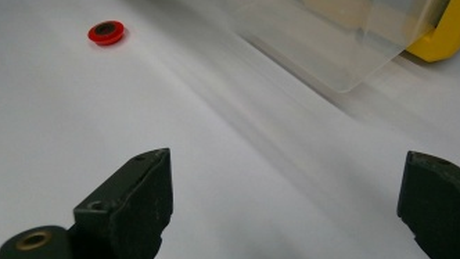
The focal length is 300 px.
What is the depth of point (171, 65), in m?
0.231
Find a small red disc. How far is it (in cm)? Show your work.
Pixel: (105, 33)
Edges: (92, 40), (123, 25)
Size in pixels = √((123 - 92)² + (40 - 25)²) = 34 px
Physical size ≈ 2.8 cm
Depth = focal length × physical size / size in pixels = 300 × 2.8 / 34 = 24.7 cm
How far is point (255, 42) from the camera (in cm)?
24.4
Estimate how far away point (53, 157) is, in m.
0.186
